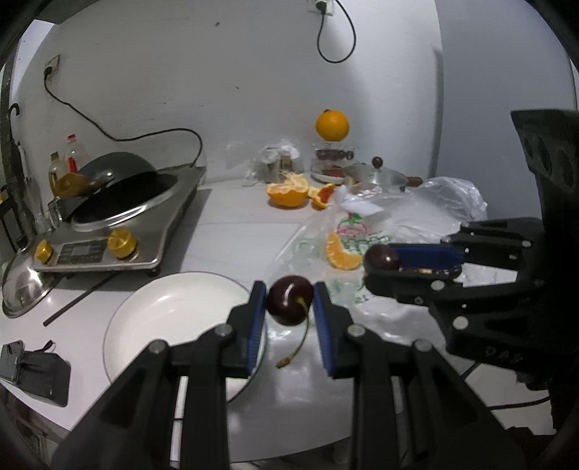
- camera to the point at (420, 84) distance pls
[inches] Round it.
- I'd estimate 25 inches.
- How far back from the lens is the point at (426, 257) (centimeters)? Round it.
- It's 13 centimeters away.
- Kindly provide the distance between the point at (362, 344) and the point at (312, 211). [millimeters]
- It's about 421 millimeters.
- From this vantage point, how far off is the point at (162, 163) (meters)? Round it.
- I'd estimate 0.60 meters.
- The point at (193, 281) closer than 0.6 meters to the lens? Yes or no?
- Yes
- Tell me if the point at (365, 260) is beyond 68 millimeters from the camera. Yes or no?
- Yes
